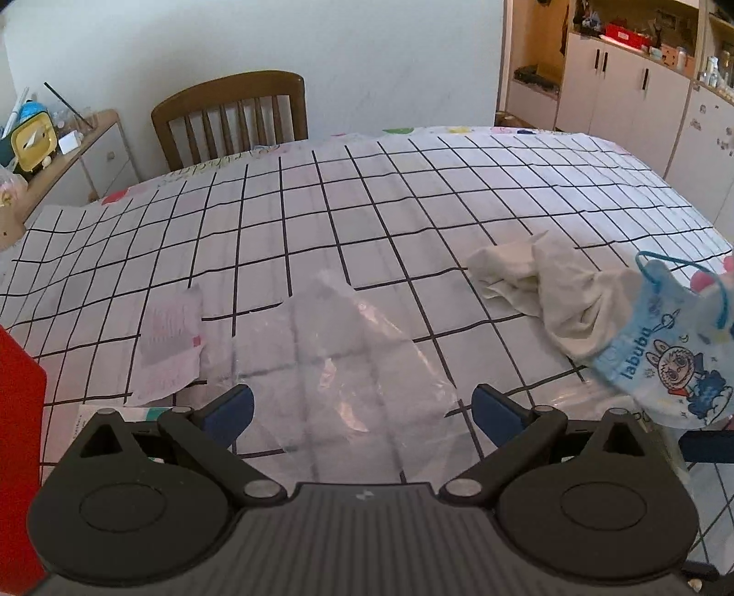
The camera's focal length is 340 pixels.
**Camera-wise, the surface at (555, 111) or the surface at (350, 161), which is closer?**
the surface at (350, 161)

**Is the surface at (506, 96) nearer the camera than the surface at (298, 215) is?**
no

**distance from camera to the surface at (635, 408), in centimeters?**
about 13.3 cm

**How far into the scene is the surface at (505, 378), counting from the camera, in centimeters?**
about 17.2 cm

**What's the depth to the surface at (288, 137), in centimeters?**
about 86.6 cm

